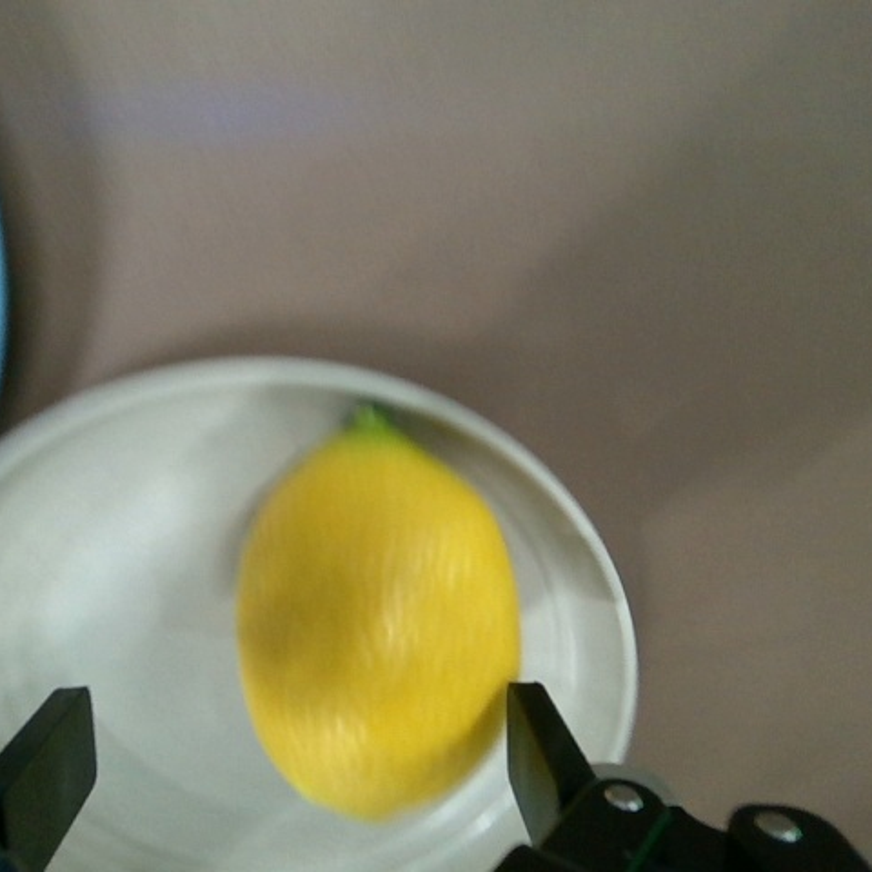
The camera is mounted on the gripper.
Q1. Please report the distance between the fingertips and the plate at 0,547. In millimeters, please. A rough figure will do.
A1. 86 millimetres

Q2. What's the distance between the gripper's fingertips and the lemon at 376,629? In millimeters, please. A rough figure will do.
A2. 34 millimetres

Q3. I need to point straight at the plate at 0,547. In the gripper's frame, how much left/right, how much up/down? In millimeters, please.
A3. left by 78 millimetres, up by 30 millimetres

